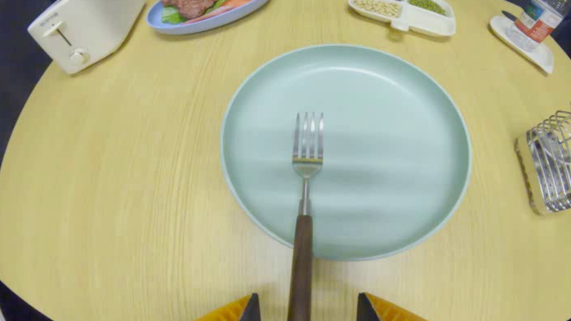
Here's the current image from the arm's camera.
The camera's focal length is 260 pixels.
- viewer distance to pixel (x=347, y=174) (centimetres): 20.1
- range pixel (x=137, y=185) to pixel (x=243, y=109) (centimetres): 12.5
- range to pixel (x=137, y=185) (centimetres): 21.4
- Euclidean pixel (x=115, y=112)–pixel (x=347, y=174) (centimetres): 27.0
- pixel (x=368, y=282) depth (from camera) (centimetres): 16.7
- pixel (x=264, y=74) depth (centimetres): 22.7
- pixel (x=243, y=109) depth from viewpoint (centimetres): 21.8
